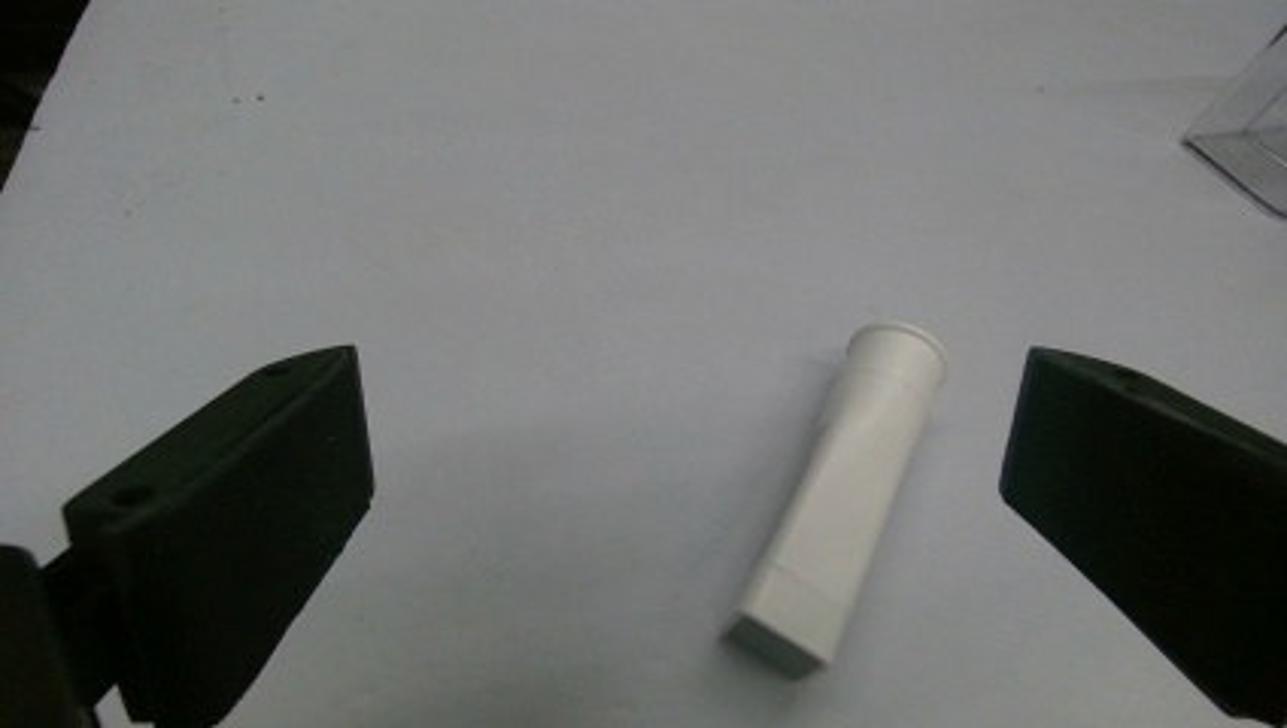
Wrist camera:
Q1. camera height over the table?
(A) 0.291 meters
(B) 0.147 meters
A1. (B) 0.147 meters

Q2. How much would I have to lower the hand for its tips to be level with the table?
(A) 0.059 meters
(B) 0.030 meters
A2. (A) 0.059 meters

